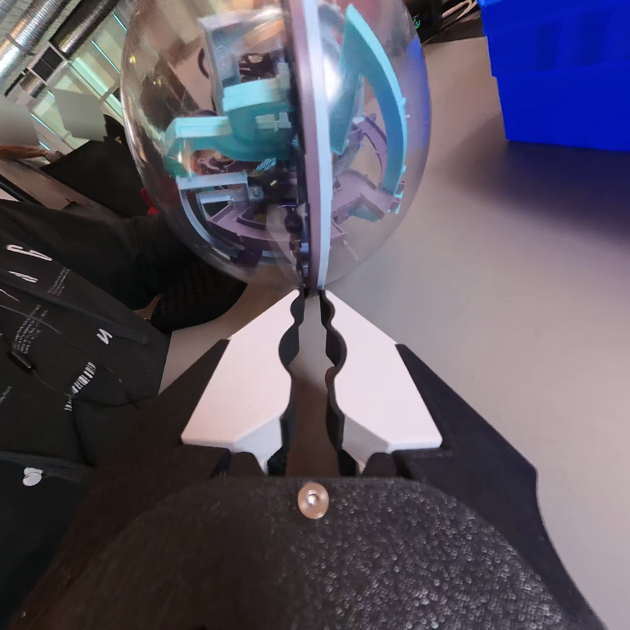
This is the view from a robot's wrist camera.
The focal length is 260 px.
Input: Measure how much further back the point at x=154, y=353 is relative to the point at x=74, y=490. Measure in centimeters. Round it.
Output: 12
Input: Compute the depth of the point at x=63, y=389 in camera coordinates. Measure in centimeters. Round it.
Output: 23
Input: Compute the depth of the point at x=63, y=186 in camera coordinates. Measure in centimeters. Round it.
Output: 125
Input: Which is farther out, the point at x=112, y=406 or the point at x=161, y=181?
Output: point at x=112, y=406
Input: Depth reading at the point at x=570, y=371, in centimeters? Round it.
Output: 12
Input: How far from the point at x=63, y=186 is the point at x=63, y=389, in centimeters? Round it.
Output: 155
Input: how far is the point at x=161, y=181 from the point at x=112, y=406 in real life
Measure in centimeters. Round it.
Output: 24
